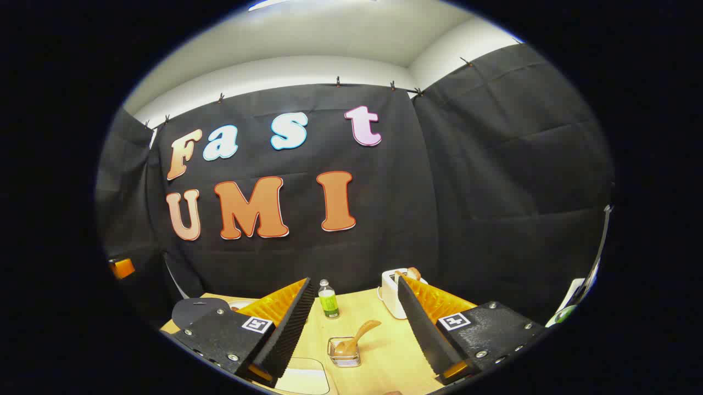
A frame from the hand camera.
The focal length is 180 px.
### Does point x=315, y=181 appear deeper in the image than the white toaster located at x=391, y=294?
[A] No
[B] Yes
B

